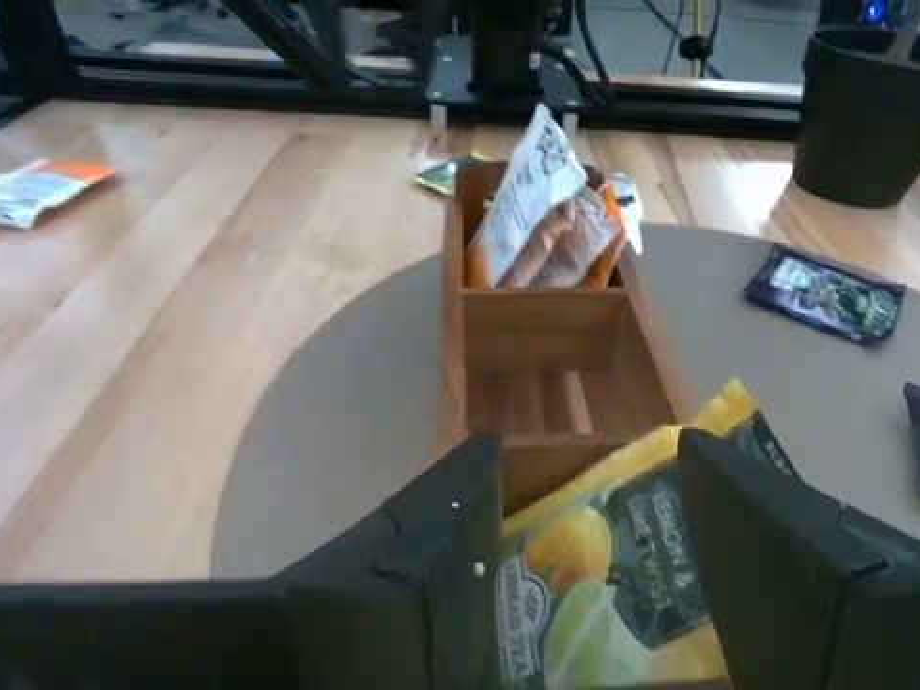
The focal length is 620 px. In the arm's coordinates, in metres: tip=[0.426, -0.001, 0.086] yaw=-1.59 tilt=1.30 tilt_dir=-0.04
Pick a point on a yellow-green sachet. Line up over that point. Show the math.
Yellow-green sachet: at (623, 556)
Going straight down, the gripper lands at: (563, 640)
Error right in the picture ≈ 0.015 m
Error up in the picture ≈ 0.016 m
Picture right, in the arm's axes = (cos(yaw), sin(yaw)) = (cos(-1.59), sin(-1.59)) = (-0.019, -1.000)
Picture up, in the arm's axes = (-sin(yaw), cos(yaw)) = (1.000, -0.019)
Move = error right * picture right + error up * picture up = 0.015 * (-0.019, -1.000) + 0.016 * (1.000, -0.019) = (0.016, -0.015) m
Goal = tip + move = (0.426, -0.001) + (0.016, -0.015) = (0.442, -0.016) m
Length of the move = sqrt(0.016^2 + (-0.015)^2) = 0.022 m
Lined up to begin with (within 0.02 m)? 0.022 >= 0.02, so no
